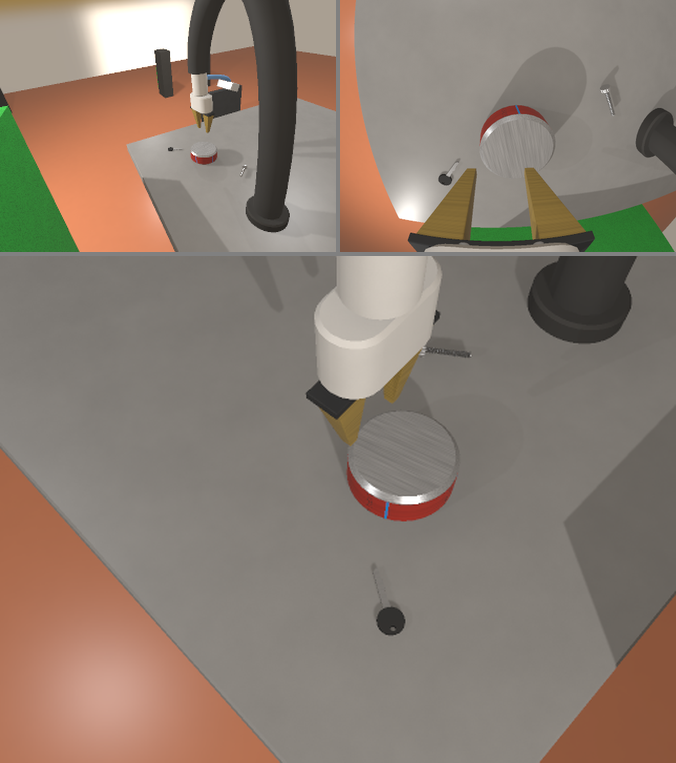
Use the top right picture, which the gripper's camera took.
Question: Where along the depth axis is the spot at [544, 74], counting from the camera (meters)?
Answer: From the lens, the spot at [544, 74] is about 0.194m away.

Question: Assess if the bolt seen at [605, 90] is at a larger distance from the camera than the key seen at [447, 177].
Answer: no

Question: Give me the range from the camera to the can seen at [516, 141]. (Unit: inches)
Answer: In this image, the depth of the can seen at [516, 141] is roughly 7.4in.

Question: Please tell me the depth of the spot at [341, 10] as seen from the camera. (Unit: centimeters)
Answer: The distance between the lens and the spot at [341, 10] is 60.5cm.

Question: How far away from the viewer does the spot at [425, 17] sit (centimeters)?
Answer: The distance from the camera to the spot at [425, 17] is 15.2cm.

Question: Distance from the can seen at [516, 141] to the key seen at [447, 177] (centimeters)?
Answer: A string stretched from the key seen at [447, 177] to the can seen at [516, 141] would measure 12.2cm.

